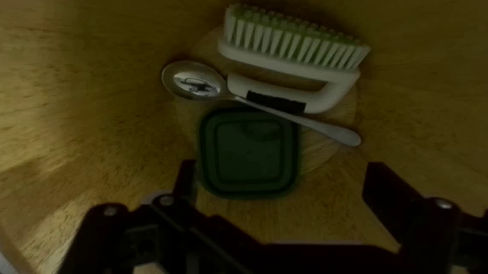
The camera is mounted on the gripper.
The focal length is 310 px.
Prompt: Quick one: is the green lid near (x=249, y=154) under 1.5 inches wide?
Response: No

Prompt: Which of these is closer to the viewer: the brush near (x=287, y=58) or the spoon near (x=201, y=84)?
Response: The brush

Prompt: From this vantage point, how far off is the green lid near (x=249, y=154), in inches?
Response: ~10.9 inches

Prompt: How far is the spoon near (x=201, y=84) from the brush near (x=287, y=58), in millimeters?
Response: ~73 millimeters

